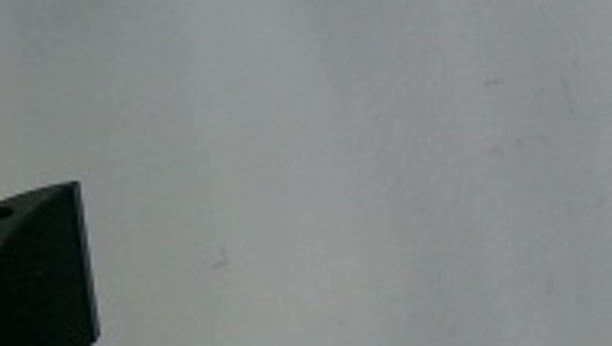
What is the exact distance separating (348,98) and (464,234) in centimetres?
7.1

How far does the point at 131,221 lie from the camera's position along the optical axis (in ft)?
0.925

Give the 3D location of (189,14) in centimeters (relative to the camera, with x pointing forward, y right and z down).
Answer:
(27.7, -4.5, -6.2)

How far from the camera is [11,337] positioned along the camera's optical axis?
0.079 meters

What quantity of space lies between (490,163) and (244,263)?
105 mm

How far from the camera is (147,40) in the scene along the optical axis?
0.278m

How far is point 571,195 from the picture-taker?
274mm

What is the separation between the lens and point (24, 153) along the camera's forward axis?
0.282 metres

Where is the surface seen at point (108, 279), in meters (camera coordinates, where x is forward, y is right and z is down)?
(0.283, -0.078, 0.042)

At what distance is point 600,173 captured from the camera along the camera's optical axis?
27.3 centimetres

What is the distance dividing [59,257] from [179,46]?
197mm

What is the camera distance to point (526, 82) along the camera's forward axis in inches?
10.74

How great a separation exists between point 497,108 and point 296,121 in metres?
0.079

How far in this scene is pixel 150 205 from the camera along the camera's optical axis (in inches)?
11.07

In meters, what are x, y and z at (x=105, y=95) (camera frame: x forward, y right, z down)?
(0.280, -0.078, -0.031)

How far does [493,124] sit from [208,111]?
112 millimetres

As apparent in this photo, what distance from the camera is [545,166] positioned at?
0.274 meters

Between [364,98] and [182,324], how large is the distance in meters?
0.115
